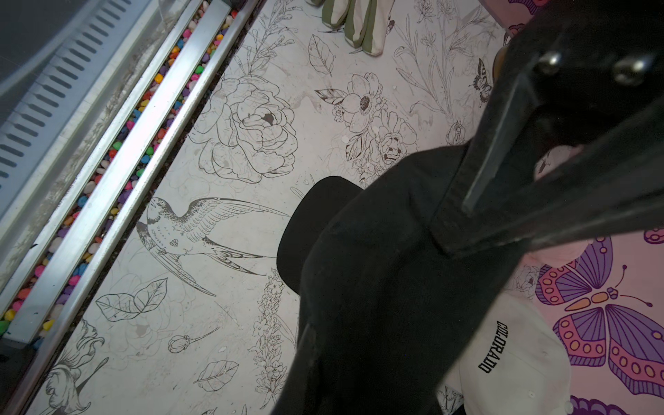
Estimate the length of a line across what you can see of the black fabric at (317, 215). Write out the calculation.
Physical span ≈ 15.5 cm
Edge pixels: (281, 277), (341, 178)
Span in the image = √((341 - 281)² + (277 - 178)²) = 116 px
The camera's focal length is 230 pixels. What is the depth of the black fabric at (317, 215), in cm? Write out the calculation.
Depth = focal length × physical span / span in the image = 230 × 15.5 / 116 = 30.7 cm
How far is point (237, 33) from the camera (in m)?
0.30
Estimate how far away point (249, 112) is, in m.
0.31
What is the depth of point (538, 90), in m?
0.08
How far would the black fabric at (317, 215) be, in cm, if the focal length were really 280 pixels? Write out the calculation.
Depth = focal length × physical span / span in the image = 280 × 15.5 / 116 = 37.4 cm
